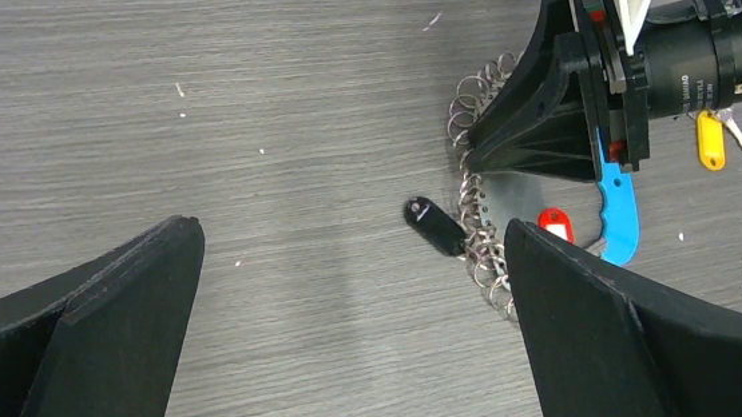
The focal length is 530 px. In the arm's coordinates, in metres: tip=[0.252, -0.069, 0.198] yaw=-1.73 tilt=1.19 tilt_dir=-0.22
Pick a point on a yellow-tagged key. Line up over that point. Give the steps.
Yellow-tagged key: pixel (709, 127)
Spot straight below the gripper: (305, 281)
Gap right in the picture: about 0.309 m
Gap up in the picture: about 0.120 m
Picture right, in the arm's axes = (cos(yaw), sin(yaw)) = (cos(-1.73), sin(-1.73)) = (-0.159, -0.987)
Picture up, in the arm's axes = (-sin(yaw), cos(yaw)) = (0.987, -0.159)
Move = gap right * picture right + gap up * picture up = 0.309 * (-0.159, -0.987) + 0.120 * (0.987, -0.159) = (0.069, -0.324) m
New position = tip + move = (0.252, -0.069) + (0.069, -0.324) = (0.321, -0.393) m
Distance to move = sqrt(0.069^2 + (-0.324)^2) = 0.331 m
Already lined up (within 0.02 m)? 0.331 >= 0.02, so no
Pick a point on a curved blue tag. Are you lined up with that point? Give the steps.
Curved blue tag: pixel (621, 217)
Spot straight below the gripper: (305, 281)
Gap right in the picture: about 0.220 m
Gap up in the picture: about 0.047 m
Picture right, in the arm's axes = (cos(yaw), sin(yaw)) = (cos(-1.73), sin(-1.73)) = (-0.159, -0.987)
Picture up, in the arm's axes = (-sin(yaw), cos(yaw)) = (0.987, -0.159)
Move = gap right * picture right + gap up * picture up = 0.220 * (-0.159, -0.987) + 0.047 * (0.987, -0.159) = (0.011, -0.225) m
New position = tip + move = (0.252, -0.069) + (0.011, -0.225) = (0.263, -0.294) m
Distance to move = sqrt(0.011^2 + (-0.225)^2) = 0.225 m
Lined up (within 0.02 m)? 0.225 >= 0.02, so no
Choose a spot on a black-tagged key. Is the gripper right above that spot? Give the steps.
Black-tagged key: pixel (433, 223)
Spot straight below the gripper: (305, 281)
Gap right in the picture: about 0.081 m
Gap up in the picture: about 0.037 m
Picture right, in the arm's axes = (cos(yaw), sin(yaw)) = (cos(-1.73), sin(-1.73)) = (-0.159, -0.987)
Picture up, in the arm's axes = (-sin(yaw), cos(yaw)) = (0.987, -0.159)
Move = gap right * picture right + gap up * picture up = 0.081 * (-0.159, -0.987) + 0.037 * (0.987, -0.159) = (0.024, -0.086) m
New position = tip + move = (0.252, -0.069) + (0.024, -0.086) = (0.276, -0.155) m
Distance to move = sqrt(0.024^2 + (-0.086)^2) = 0.089 m
Lined up (within 0.02 m)? 0.089 >= 0.02, so no
